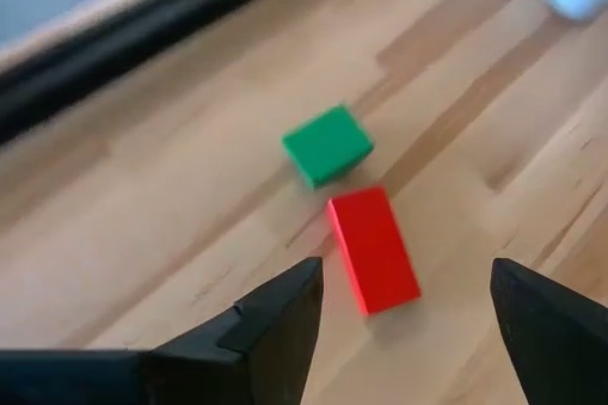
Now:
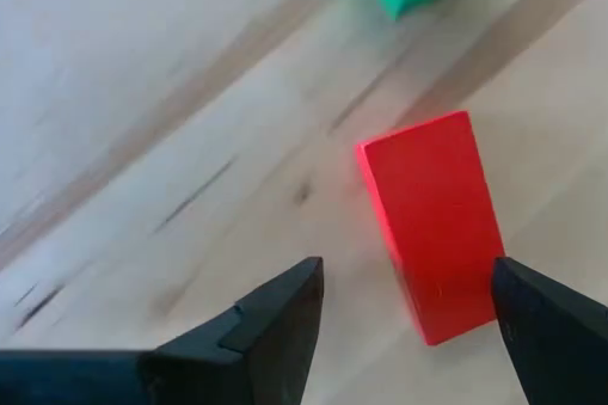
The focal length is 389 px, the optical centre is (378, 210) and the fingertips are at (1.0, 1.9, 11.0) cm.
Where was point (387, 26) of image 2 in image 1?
[311, 194]
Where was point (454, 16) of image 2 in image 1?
[347, 186]
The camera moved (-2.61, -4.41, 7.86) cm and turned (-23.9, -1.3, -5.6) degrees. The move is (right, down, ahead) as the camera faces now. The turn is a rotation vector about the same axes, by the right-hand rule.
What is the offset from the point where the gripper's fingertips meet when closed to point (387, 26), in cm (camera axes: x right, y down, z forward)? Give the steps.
In image 1: (311, 194)
Lens distortion: small
Without the rotation = (311, 194) rotated by (23.9, 1.3, 5.6) degrees = (324, 12)
Disparity in x = 324 - 387 = -63 px
Pixels from centre = 324 - 378 = -54 px
Depth = (focal length · move right - pixels from centre · move ahead) / disparity = (389 · (-2.61) - (-54) · 7.86) / (-63) = (-1015.29 - (-424.44)) / (-63) = -590.85 / (-63) = 9.4 cm
Right of the camera = (x - centre x) · depth / focal length = (387 - 378) · 9.4 / 389 = 0.2 cm
Down from the camera = (y - centre y) · depth / focal length = (26 - 210) · 9.4 / 389 = -4.4 cm
From the fingertips = (right, down, depth) - fingertips = (0.2, -4.4, 9.4) - (1.0, 1.9, 11.0) = (-0.8, -6.3, -1.6) cm
Between the fingers? no
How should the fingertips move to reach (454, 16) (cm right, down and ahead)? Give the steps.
In image 1: (347, 186)
Lens distortion: small
Without the rotation = (347, 186) rotated by (23.9, 1.3, 5.6) degrees = (364, 6)
Disparity in x = 364 - 454 = -90 px
Pixels from centre = 364 - 378 = -14 px
Depth = (focal length · move right - pixels from centre · move ahead) / disparity = (389 · (-2.61) - (-14) · 7.86) / (-90) = (-1015.29 - (-110.04)) / (-90) = -905.25 / (-90) = 10.1 cm
Right of the camera = (x - centre x) · depth / focal length = (454 - 378) · 10.1 / 389 = 2.0 cm
Down from the camera = (y - centre y) · depth / focal length = (16 - 210) · 10.1 / 389 = -5.0 cm
From the fingertips = (right, down, depth) - fingertips = (2.0, -5.0, 10.1) - (1.0, 1.9, 11.0) = (1.0, -6.9, -0.9) cm
Between the fingers? no
